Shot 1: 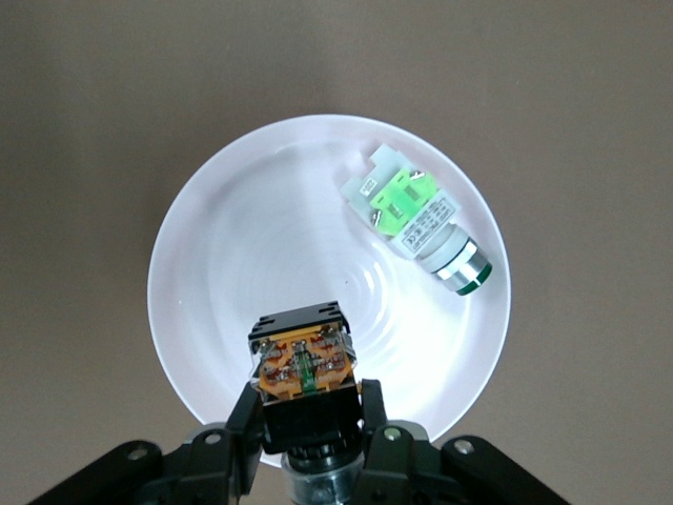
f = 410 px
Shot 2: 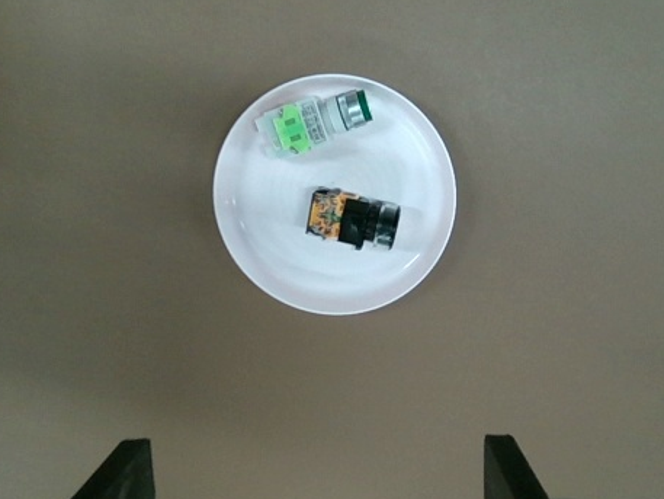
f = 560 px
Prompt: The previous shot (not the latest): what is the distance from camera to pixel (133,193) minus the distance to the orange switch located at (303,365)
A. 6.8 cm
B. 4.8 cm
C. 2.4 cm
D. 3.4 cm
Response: A

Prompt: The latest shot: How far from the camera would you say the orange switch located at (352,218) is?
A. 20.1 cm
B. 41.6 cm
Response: B

